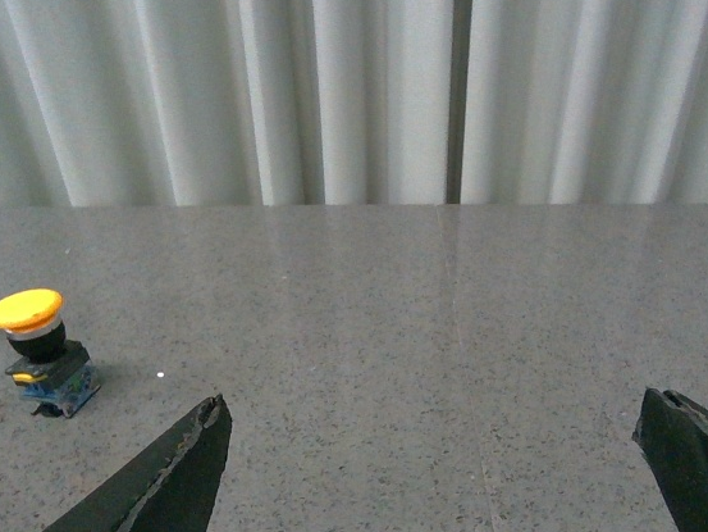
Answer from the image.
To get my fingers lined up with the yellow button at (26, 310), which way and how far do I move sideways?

left 21.5cm

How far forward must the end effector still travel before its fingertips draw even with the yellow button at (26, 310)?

about 17.5cm

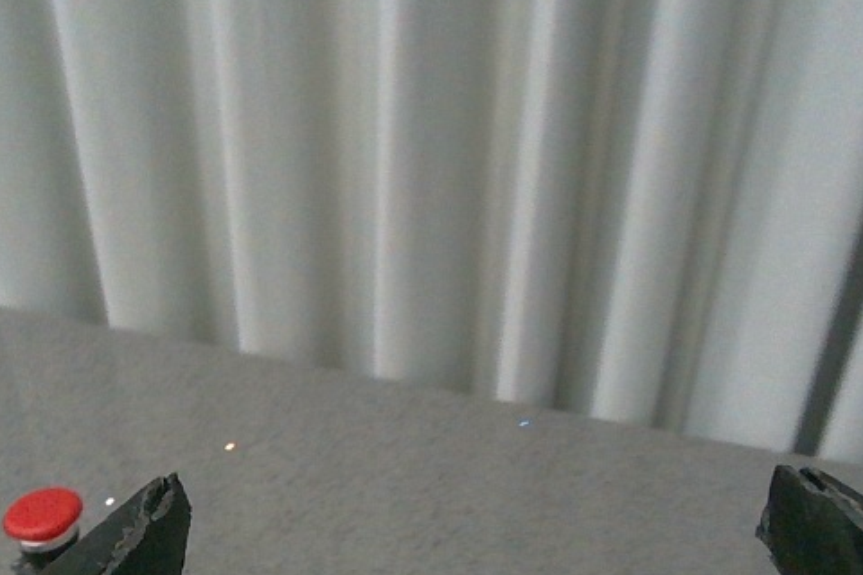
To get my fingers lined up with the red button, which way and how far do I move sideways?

left 19.2cm

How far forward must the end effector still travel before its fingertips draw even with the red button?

about 19.6cm

